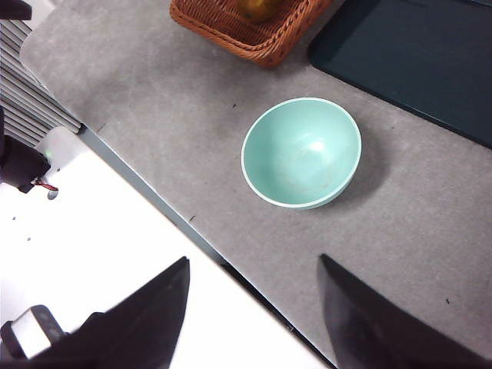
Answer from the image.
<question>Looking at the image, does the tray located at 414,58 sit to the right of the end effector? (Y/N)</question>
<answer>Y</answer>
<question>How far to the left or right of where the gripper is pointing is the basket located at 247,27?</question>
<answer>left: 0.007 m</answer>
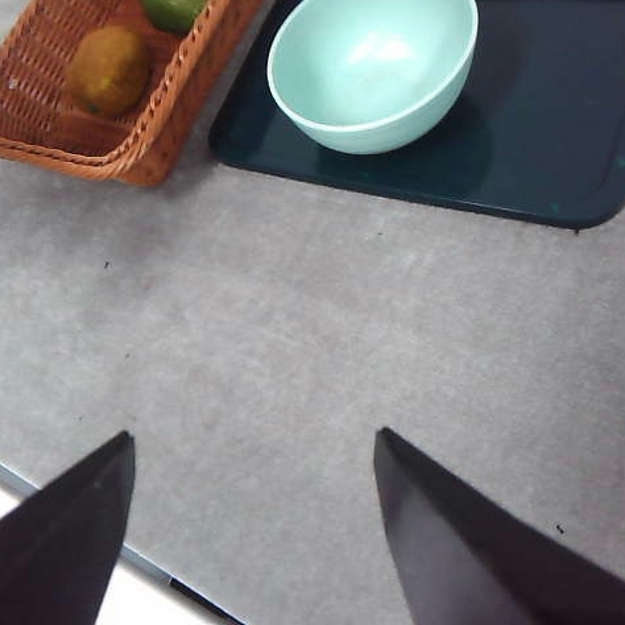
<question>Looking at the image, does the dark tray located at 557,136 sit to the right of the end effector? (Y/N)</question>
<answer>Y</answer>
